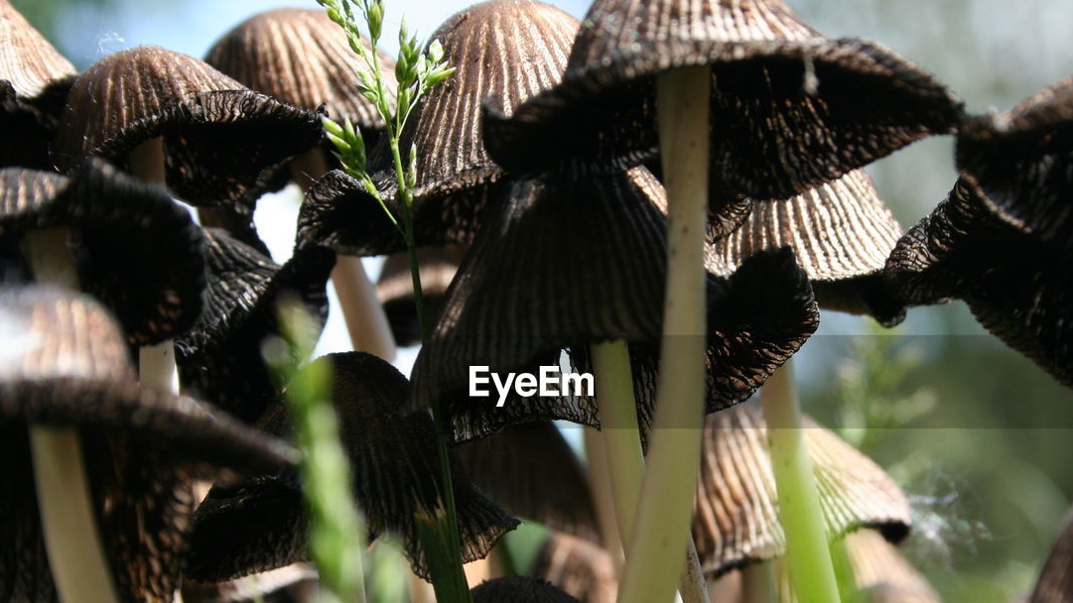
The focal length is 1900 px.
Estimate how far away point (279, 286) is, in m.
0.161
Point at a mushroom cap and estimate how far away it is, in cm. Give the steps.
Location: (598, 298)
Opposite edges: (446, 305), (811, 298)
Size in pixels = √((811 - 446)² + (305 - 298)²) = 365 px
Real size ≈ 2.5 cm
Depth = focal length × real size / size in pixels = 1900 × 2.5 / 365 = 13.0 cm
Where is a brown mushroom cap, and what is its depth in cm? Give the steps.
Location: (375, 482)
Opposite edges: (193, 536), (455, 461)
Size in pixels = √((455 - 193)² + (536 - 461)²) = 273 px
Real size ≈ 2.1 cm
Depth = focal length × real size / size in pixels = 1900 × 2.1 / 273 = 14.6 cm
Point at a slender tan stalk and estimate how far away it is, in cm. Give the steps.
Location: (351, 279)
Opposite edges: (303, 154), (384, 360)
Size in pixels = √((384 - 303)² + (360 - 154)²) = 221 px
Real size ≈ 2.2 cm
Depth = focal length × real size / size in pixels = 1900 × 2.2 / 221 = 18.9 cm
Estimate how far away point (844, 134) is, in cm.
13.4
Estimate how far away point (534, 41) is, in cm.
14.7
